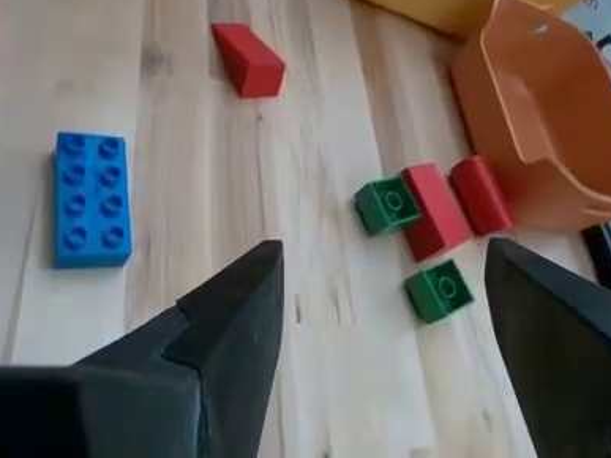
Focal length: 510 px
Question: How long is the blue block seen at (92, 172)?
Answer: 0.066 m

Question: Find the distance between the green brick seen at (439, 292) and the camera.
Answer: 0.326 m

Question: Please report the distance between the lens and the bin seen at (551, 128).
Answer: 0.521 m

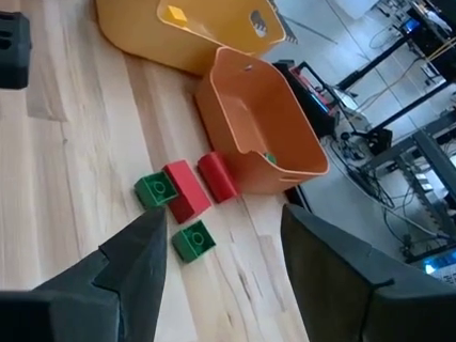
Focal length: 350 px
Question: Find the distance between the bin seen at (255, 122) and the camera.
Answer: 0.571 m

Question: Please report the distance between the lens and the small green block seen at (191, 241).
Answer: 0.348 m

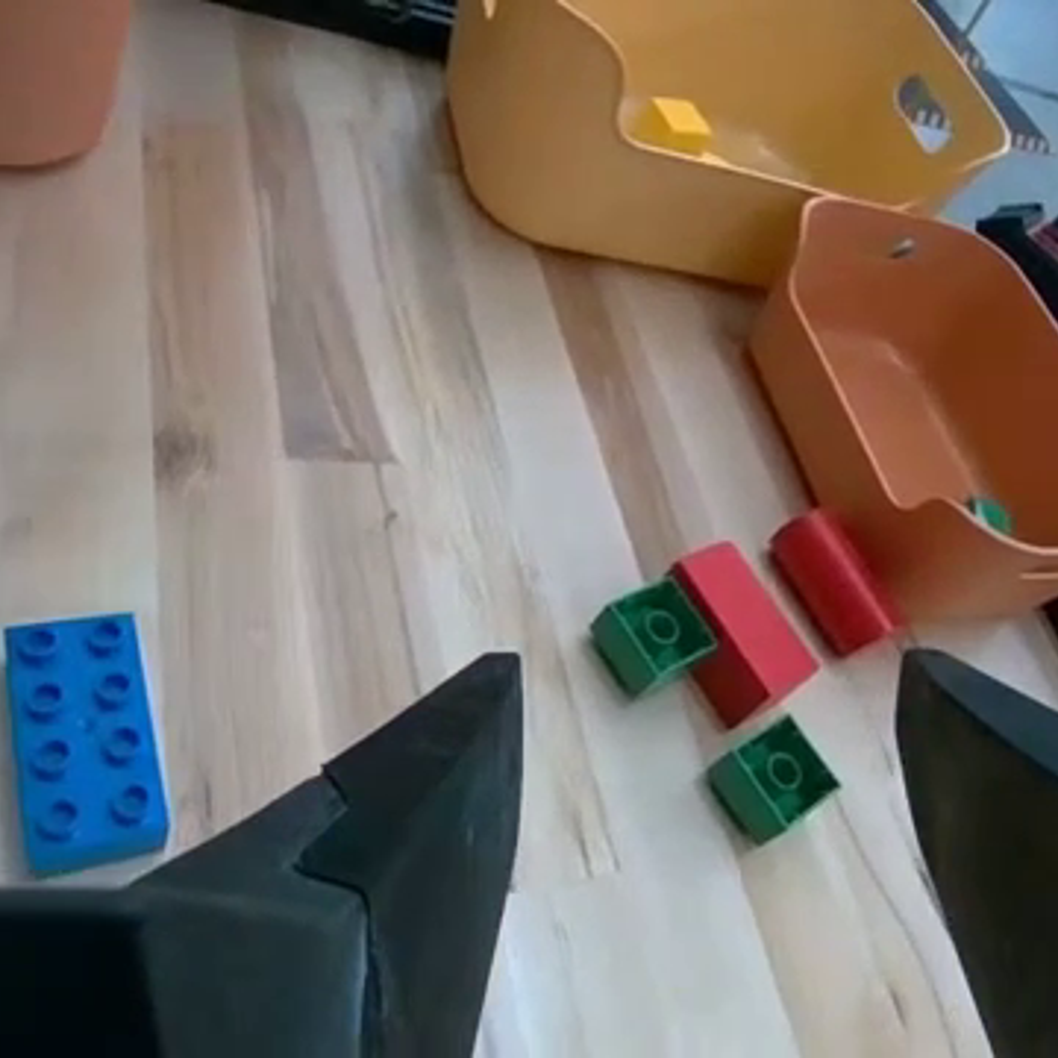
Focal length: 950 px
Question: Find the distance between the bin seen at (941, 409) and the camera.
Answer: 0.529 m

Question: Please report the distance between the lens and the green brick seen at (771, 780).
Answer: 0.323 m

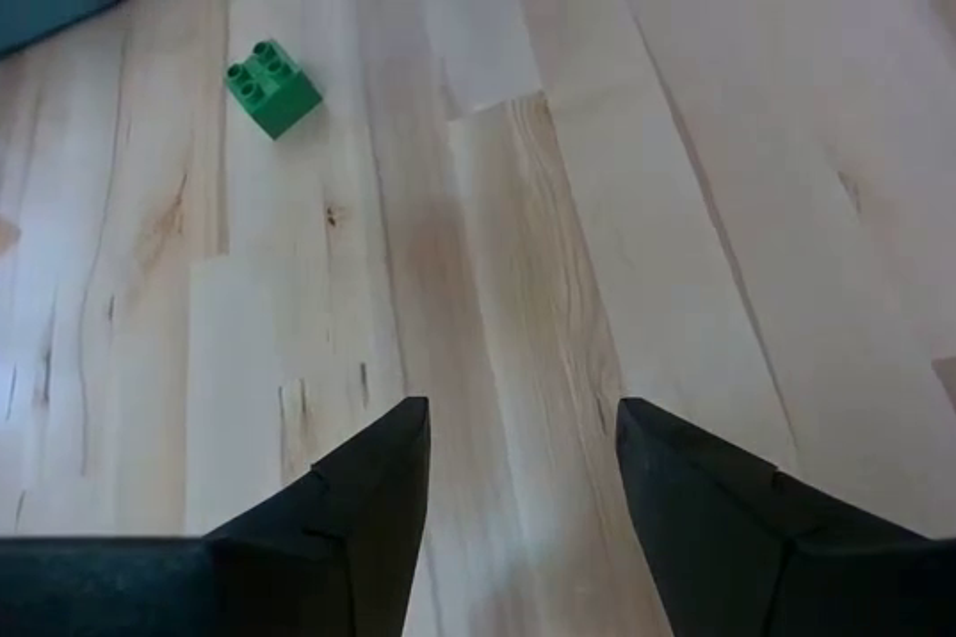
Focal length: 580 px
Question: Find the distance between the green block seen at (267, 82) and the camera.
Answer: 0.269 m

